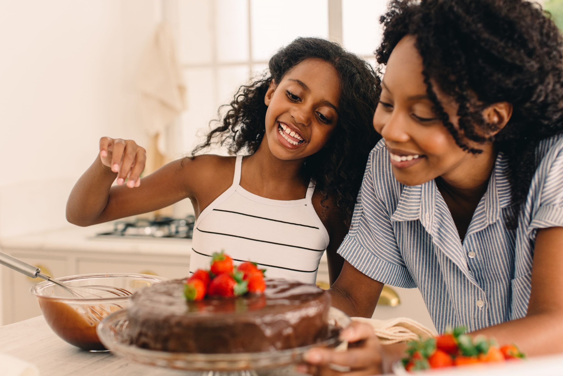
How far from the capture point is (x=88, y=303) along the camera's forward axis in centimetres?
84

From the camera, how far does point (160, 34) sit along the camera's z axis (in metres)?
2.80

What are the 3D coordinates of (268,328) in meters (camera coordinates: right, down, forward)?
(-0.02, 0.19, 0.68)

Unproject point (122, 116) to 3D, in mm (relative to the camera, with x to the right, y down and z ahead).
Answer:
(-937, -422, 2917)

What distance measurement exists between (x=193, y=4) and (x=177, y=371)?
2.48 meters

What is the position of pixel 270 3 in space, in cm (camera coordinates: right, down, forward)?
(-6, -102, 276)

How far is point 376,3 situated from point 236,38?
2.68 ft

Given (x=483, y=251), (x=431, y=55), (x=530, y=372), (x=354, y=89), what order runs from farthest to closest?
(x=354, y=89) > (x=483, y=251) > (x=431, y=55) > (x=530, y=372)

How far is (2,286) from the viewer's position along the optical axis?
8.01 feet

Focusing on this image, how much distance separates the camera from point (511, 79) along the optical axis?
85 cm

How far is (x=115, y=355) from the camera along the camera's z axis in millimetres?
891

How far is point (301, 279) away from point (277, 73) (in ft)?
2.11

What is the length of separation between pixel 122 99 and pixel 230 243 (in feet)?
5.81

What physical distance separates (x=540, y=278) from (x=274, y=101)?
2.73 feet

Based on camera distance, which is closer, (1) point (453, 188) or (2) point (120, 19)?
(1) point (453, 188)

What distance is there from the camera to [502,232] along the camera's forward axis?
1.04 metres

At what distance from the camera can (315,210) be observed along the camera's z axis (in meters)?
1.50

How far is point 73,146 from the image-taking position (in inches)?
107

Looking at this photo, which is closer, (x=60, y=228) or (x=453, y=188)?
(x=453, y=188)

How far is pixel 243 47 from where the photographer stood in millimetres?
2855

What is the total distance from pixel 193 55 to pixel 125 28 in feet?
1.41

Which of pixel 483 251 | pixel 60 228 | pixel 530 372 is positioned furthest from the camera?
pixel 60 228

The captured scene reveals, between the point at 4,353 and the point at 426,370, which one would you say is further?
the point at 4,353
